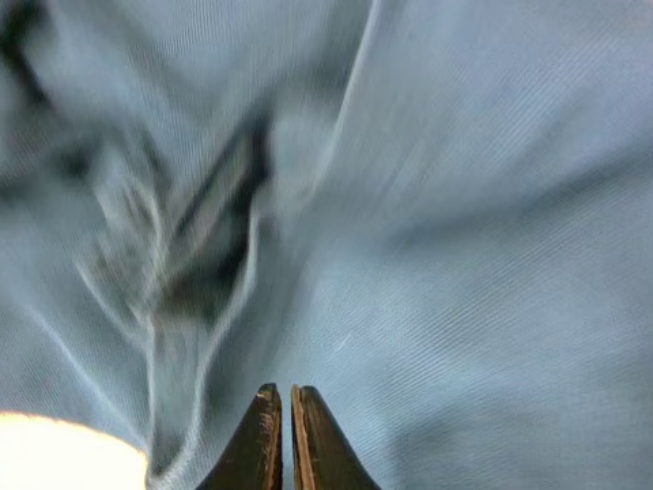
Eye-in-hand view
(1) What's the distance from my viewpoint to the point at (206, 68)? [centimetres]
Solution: 14.5 cm.
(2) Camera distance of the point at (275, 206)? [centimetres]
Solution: 15.0 cm.
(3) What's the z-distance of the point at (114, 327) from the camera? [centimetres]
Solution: 16.4 cm.
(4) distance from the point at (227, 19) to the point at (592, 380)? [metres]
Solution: 0.171 m.
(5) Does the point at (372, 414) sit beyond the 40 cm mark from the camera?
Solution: No.
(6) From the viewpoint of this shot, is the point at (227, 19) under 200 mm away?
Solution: Yes.
